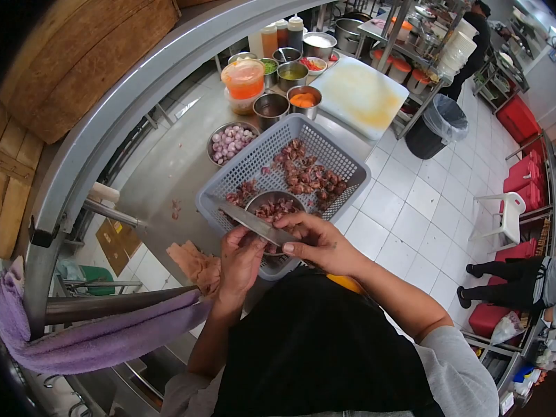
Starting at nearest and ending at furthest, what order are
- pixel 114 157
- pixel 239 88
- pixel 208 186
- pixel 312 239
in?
1. pixel 312 239
2. pixel 208 186
3. pixel 239 88
4. pixel 114 157

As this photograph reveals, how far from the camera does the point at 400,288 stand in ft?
1.011

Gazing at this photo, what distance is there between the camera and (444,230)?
133.2 cm

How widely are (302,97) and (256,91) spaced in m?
0.165

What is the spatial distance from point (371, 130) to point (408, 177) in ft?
3.538

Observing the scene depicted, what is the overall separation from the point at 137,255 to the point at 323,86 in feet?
5.455

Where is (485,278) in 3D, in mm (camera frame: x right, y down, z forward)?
(1795, 589, 1104)

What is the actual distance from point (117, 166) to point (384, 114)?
2.026 m

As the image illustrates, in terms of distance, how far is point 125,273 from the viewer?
1.339 metres

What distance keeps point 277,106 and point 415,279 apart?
148.3 centimetres

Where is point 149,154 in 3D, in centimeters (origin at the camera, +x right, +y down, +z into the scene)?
(-49.9, -21.2, 69.6)

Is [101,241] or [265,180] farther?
[101,241]

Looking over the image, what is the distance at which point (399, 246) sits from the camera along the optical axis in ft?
4.477

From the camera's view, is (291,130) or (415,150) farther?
(415,150)

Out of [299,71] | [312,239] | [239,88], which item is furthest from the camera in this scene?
[299,71]

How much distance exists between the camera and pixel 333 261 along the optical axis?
1.010 ft

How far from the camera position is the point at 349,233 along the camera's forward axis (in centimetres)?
142.4

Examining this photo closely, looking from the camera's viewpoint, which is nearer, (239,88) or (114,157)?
(239,88)

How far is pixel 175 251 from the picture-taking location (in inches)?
23.46

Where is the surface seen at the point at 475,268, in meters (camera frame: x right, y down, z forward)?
(1.665, 0.489, 1.158)

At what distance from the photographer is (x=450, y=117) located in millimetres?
1143

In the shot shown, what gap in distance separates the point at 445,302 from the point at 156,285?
7.347 feet

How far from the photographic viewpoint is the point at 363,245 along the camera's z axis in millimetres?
1391
